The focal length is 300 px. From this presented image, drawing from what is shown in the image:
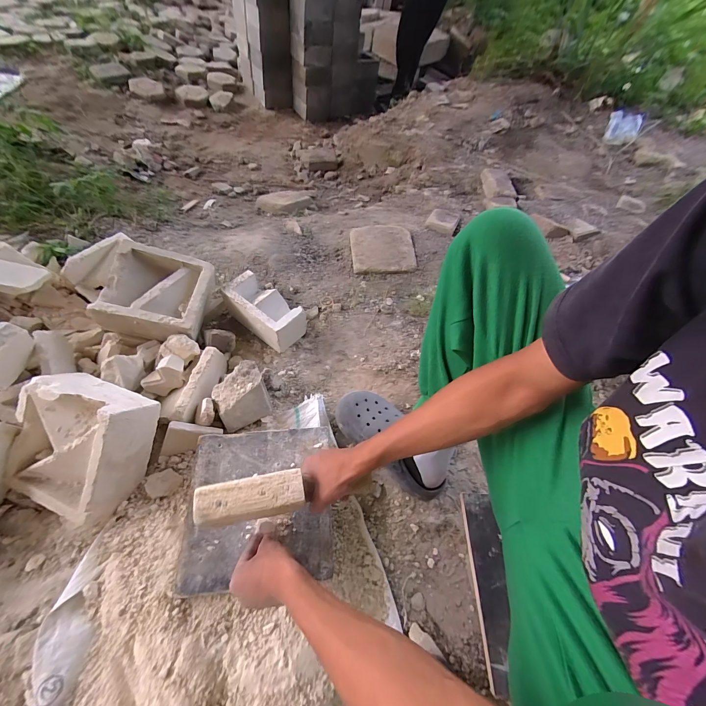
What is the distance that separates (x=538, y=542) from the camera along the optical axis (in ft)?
1.10

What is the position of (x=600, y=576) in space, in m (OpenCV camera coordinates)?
(0.202, 0.182, 0.248)

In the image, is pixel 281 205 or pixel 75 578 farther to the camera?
pixel 281 205

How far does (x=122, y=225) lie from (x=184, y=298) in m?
0.48

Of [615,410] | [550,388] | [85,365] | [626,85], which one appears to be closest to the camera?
[615,410]

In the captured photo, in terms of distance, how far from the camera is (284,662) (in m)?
0.43

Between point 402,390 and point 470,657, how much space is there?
1.577ft

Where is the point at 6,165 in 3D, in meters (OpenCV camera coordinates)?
(-1.047, -0.565, 0.916)

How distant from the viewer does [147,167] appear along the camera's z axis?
57.61 inches

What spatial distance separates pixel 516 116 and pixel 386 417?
1.93 m

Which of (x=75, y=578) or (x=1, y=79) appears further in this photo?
(x=1, y=79)

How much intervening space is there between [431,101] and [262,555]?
6.984 feet

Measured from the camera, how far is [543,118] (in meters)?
1.69

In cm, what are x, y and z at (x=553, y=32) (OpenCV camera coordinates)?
(121.6, -194.5, 184.3)

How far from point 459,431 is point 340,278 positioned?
663 millimetres

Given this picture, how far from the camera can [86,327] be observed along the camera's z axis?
747 mm

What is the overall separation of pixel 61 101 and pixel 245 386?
1.96 meters

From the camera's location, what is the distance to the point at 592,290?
26.5 cm

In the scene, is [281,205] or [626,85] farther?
[626,85]

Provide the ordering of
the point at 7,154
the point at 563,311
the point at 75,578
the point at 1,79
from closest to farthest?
the point at 563,311 → the point at 75,578 → the point at 7,154 → the point at 1,79

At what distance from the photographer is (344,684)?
25.4cm

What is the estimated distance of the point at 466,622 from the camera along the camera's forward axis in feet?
1.71

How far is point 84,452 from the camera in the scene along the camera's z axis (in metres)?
0.50
